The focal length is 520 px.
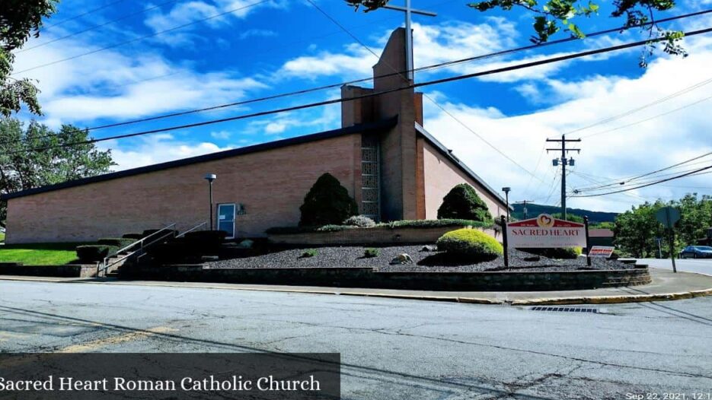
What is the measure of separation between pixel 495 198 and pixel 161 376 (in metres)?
40.0

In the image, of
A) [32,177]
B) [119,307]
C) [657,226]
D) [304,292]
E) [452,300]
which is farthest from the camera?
[657,226]

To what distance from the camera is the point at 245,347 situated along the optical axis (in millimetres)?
6729

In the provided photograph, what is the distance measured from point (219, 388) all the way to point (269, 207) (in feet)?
76.6

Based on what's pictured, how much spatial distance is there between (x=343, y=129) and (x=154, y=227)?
1321 centimetres

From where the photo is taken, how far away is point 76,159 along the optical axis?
61053 millimetres

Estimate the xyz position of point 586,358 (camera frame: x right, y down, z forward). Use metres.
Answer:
(2.71, 1.86, 6.08)

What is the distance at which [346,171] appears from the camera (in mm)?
26717

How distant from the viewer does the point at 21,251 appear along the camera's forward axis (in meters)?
30.3

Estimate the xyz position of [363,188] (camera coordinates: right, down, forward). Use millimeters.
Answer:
(419, -636, 27898)

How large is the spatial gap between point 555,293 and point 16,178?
59139 millimetres

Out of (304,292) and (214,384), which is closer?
(214,384)

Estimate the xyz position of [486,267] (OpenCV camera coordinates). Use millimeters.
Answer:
(4268, 2192, 16890)

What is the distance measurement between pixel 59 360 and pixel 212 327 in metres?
2.47

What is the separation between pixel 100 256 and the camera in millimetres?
24345

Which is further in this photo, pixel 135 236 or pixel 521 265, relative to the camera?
pixel 135 236

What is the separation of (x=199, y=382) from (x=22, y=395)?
5.17 feet

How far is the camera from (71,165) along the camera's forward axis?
5968 centimetres

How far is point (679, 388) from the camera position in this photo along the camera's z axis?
4.85m

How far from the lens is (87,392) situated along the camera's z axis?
4969 millimetres

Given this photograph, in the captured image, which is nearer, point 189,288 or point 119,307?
point 119,307

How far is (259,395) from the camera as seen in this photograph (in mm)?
4753

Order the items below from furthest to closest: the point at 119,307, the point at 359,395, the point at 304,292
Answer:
the point at 304,292
the point at 119,307
the point at 359,395
